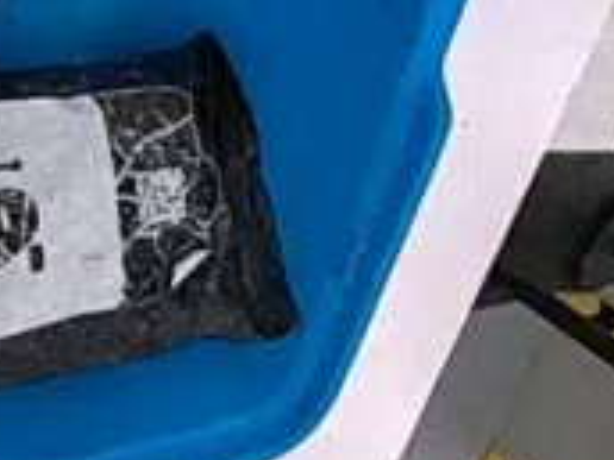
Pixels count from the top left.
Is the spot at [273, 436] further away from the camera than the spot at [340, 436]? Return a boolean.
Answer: false
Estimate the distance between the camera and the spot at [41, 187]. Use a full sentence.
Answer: The spot at [41, 187] lies at roughly 17.9 cm from the camera.
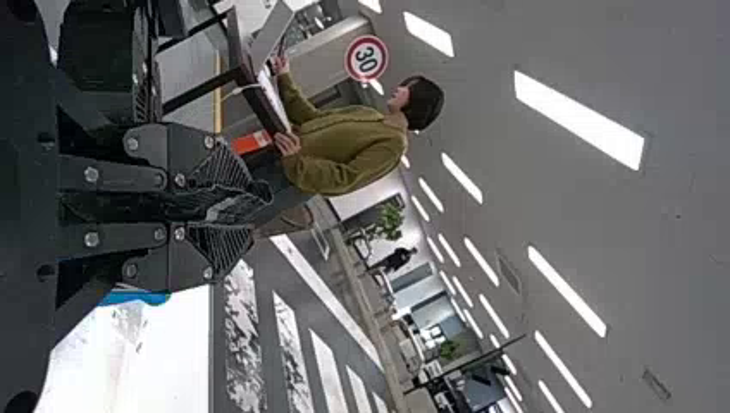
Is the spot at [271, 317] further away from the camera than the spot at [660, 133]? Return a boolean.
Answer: true
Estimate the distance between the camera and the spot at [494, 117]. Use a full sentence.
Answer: The spot at [494, 117] lies at roughly 427.1 cm from the camera.
